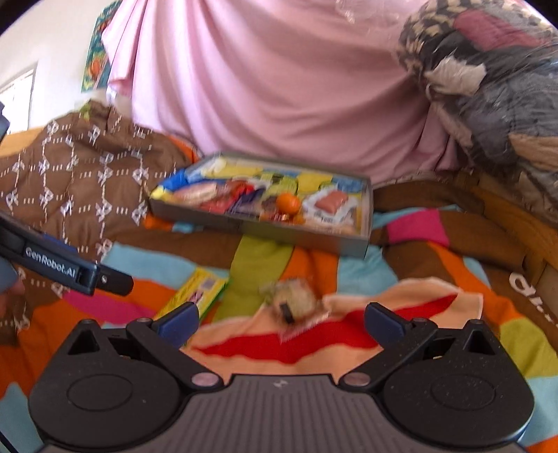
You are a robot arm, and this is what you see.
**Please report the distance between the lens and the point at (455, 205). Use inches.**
14.1 in

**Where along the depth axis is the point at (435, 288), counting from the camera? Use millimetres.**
241 mm

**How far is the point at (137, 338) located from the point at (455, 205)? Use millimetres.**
454 mm

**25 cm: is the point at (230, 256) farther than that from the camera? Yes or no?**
yes

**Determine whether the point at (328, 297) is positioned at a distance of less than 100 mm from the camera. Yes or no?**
no

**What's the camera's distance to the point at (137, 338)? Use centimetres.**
7.0 cm

